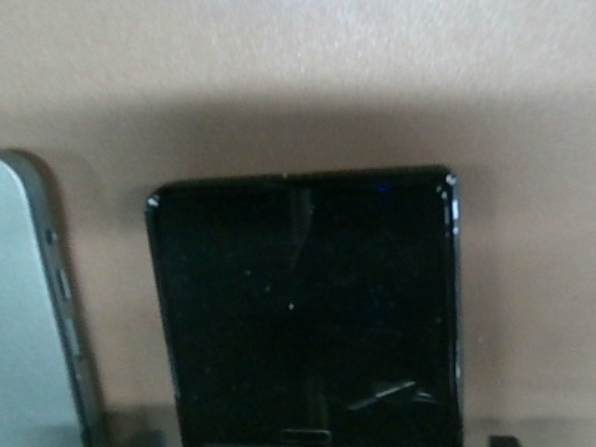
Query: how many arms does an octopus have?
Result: An octopus has eight arms.
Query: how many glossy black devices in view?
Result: Just one
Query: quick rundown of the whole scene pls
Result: A glossy black phone-like device lies on a tan-brown surface, with light reflections and a few specks on its face. A silver-grey device with rounded corners and openings along its side is cut off at the left edge. The image is grainy and a bit blurry.
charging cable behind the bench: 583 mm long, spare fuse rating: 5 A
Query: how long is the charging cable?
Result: 583 mm
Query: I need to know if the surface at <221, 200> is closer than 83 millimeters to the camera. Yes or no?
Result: No
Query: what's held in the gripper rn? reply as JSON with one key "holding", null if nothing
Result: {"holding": null}
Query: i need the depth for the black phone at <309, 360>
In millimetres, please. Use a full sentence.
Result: The black phone at <309, 360> lies at roughly 139 millimeters from the camera.
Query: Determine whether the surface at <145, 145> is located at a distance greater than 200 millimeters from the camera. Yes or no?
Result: No
